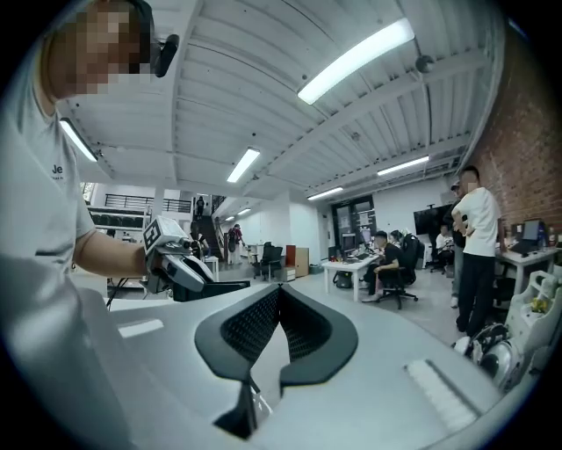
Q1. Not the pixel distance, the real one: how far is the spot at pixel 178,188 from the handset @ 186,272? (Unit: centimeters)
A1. Close to 425.0 cm.

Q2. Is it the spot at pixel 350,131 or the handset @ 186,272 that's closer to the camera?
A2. It's the handset @ 186,272.

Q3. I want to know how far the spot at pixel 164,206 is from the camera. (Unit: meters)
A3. The camera is 6.305 m from the spot at pixel 164,206.

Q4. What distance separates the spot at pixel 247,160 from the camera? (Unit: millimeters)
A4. 2082 mm or so.

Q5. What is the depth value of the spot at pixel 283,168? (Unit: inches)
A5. The camera is 126.2 in from the spot at pixel 283,168.

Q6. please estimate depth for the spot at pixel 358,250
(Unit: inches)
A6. Estimated at 95.8 in.

